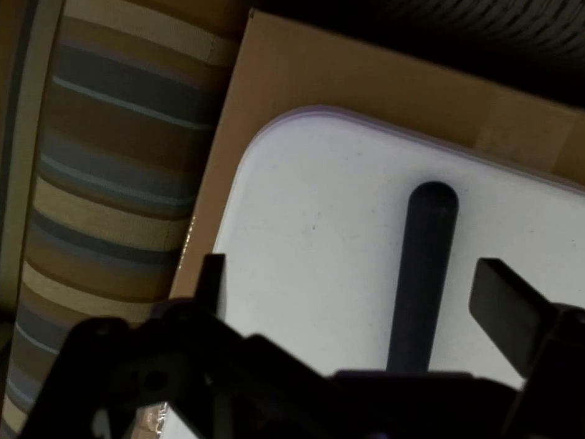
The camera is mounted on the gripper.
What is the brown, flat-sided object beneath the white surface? It appears to be a cardboard box.
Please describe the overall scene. A white surface with rounded corners rests on brown cardboard, and a dark, round-ended rod-like item is visible over it. Striped fabric in brown, grey and beige tones lies to the left. Dark gripper parts extend across the bottom of the view, and the lighting is dim.
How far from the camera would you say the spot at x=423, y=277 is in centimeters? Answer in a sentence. I'd say 24.3 cm.
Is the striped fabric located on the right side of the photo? No, it is on the left side.
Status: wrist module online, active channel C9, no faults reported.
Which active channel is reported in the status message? The active channel is reported as C9.
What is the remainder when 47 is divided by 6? The remainder is 5.
